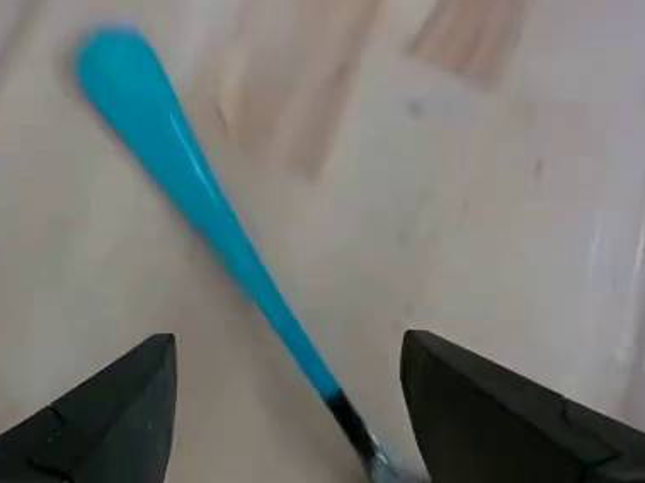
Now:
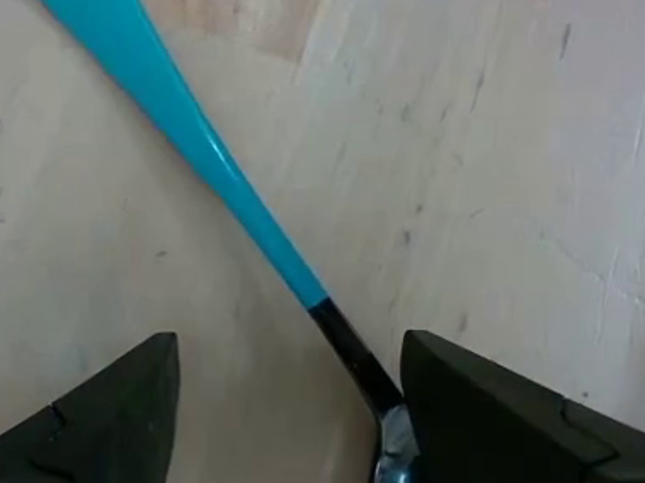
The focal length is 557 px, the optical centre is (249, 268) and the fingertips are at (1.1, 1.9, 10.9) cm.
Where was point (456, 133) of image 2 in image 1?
[445, 245]
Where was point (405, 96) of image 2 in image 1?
[405, 210]
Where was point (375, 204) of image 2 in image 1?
[374, 302]
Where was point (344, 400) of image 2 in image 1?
[343, 472]
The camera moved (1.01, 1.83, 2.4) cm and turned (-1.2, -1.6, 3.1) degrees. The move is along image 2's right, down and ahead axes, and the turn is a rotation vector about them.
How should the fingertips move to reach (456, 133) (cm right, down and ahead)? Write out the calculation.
Match in image 1: (445, 245)
Lens distortion: small
Corrected for the turn = (445, 245) rotated by (1.2, 1.6, -3.1) degrees = (461, 222)
Parallax in y = 222 − 133 = 89 px
Pixels from centre = 222 − 268 = -46 px
Depth = (focal length × move down − pixels from centre × move ahead) ÷ parallax = (557 × 1.83 − (-46) × 2.4) ÷ 89 = (1019.31 − (-110.4)) ÷ 89 = 1129.71 ÷ 89 = 12.7 cm
Right of the camera = (x − centre x) × depth ÷ focal length = (456 − 249) × 12.7 ÷ 557 = 4.7 cm
Down from the camera = (y − centre y) × depth ÷ focal length = (133 − 268) × 12.7 ÷ 557 = -3.1 cm
From the fingertips = (right, down, depth) − fingertips = (4.7, -3.1, 12.7) − (1.1, 1.9, 10.9) = (3.6, -5.0, 1.8) cm
If I closed now, would that point be between the fingertips? no
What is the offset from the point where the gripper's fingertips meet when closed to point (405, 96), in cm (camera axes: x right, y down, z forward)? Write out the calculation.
Match in image 1: (405, 210)
Lens distortion: small
Corrected for the turn = (405, 210) rotated by (1.2, 1.6, -3.1) degrees = (419, 189)
Parallax in y = 189 − 96 = 93 px
Pixels from centre = 189 − 268 = -79 px
Depth = (focal length × move down − pixels from centre × move ahead) ÷ parallax = (557 × 1.83 − (-79) × 2.4) ÷ 93 = (1019.31 − (-189.6)) ÷ 93 = 1208.91 ÷ 93 = 13.0 cm
Right of the camera = (x − centre x) × depth ÷ focal length = (405 − 249) × 13.0 ÷ 557 = 3.6 cm
Down from the camera = (y − centre y) × depth ÷ focal length = (96 − 268) × 13.0 ÷ 557 = -4.0 cm
From the fingertips = (right, down, depth) − fingertips = (3.6, -4.0, 13.0) − (1.1, 1.9, 10.9) = (2.5, -5.9, 2.1) cm
If I closed now, would that point be between the fingertips? no
